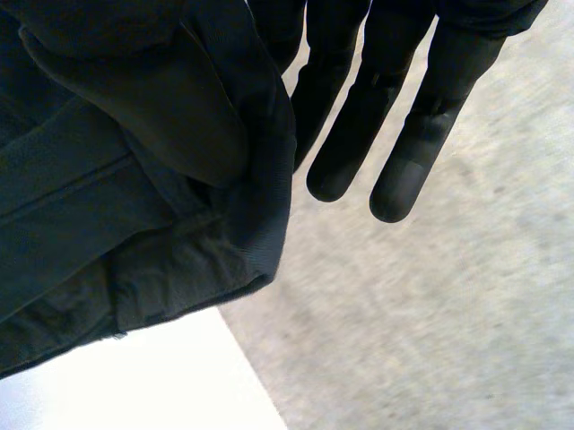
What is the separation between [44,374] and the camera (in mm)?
371

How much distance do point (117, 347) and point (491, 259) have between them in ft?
2.060

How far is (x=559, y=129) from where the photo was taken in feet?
1.987

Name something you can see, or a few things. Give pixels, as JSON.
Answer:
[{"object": "garment", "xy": [108, 224]}]

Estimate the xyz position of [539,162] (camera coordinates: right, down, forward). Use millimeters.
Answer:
(448, -87, 614)

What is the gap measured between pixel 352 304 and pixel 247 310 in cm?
21.8

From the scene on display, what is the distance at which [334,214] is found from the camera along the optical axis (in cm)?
69.6

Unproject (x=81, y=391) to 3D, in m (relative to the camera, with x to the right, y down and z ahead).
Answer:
(-0.228, 0.203, 0.394)

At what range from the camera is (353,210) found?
68.7cm

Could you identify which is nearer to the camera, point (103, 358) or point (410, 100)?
point (103, 358)

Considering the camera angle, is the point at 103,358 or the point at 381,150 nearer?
the point at 103,358

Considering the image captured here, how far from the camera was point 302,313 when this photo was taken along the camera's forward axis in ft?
2.349

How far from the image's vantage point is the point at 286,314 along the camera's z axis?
72.3 cm

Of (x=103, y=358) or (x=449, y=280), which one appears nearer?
(x=103, y=358)

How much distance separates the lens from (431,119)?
11.7cm

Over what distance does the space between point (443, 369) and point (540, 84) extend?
0.542m

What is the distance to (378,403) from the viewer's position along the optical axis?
68.8cm

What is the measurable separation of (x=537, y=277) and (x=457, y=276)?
0.432 ft
